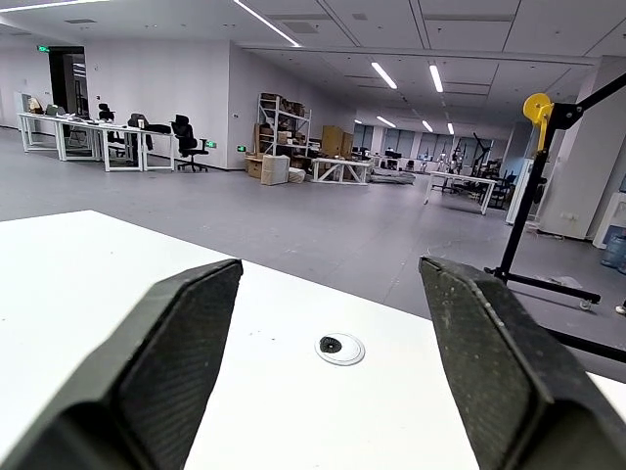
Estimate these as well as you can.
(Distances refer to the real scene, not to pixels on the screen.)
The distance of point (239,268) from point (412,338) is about 328 millimetres.
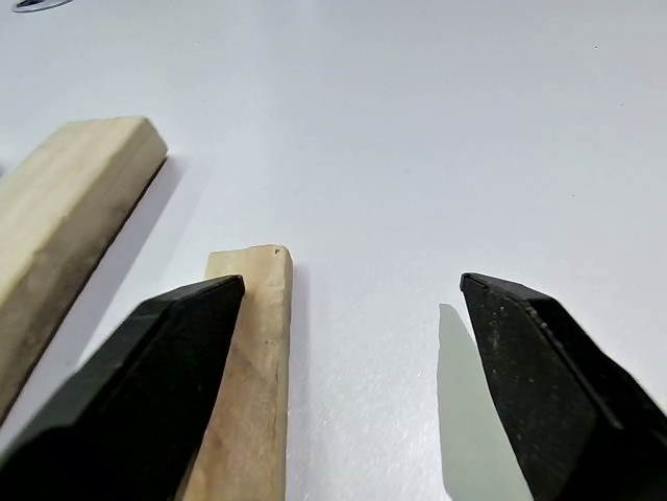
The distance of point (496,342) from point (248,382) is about 67 millimetres.
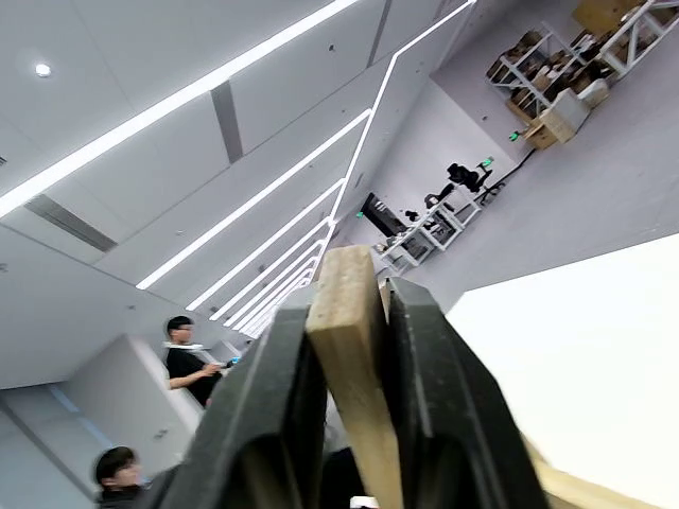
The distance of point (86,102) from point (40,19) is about 428 millimetres.
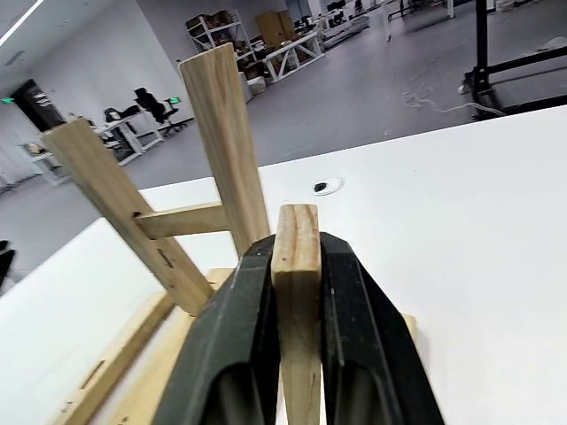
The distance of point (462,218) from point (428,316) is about 127 millimetres.
